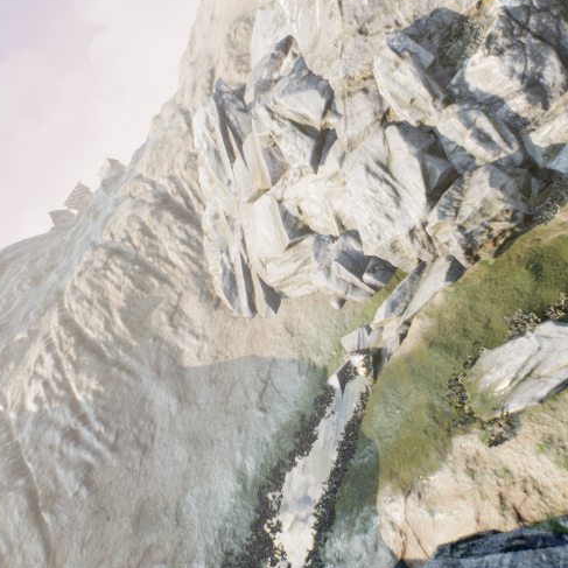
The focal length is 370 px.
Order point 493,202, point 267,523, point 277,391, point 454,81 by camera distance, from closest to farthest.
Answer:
point 493,202, point 454,81, point 267,523, point 277,391

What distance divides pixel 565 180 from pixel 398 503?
1285 centimetres

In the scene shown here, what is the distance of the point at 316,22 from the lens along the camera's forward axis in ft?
65.3

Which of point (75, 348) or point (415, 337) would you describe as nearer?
point (415, 337)

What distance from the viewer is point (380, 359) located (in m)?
17.5

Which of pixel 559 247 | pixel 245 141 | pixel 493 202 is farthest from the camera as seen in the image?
pixel 245 141

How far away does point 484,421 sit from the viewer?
1101cm

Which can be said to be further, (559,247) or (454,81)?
(454,81)

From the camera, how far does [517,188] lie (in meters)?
13.5

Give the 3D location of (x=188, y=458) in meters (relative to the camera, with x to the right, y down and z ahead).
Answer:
(-6.24, 11.38, 24.87)

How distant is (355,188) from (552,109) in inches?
337

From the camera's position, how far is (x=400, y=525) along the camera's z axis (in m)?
12.0

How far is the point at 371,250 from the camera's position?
18.6 meters

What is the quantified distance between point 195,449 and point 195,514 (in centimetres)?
383

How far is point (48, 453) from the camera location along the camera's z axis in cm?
3114

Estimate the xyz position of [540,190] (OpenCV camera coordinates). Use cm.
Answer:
(1020, -373, 1457)

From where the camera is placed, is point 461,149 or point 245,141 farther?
point 245,141

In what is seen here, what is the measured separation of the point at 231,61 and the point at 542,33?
33287 mm

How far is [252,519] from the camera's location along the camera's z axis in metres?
19.1

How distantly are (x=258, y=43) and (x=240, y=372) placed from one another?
1062 inches

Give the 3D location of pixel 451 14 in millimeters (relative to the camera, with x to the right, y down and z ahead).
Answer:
(7136, -11463, 15376)

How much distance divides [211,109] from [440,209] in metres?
19.5

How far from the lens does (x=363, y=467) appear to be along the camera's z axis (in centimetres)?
1517
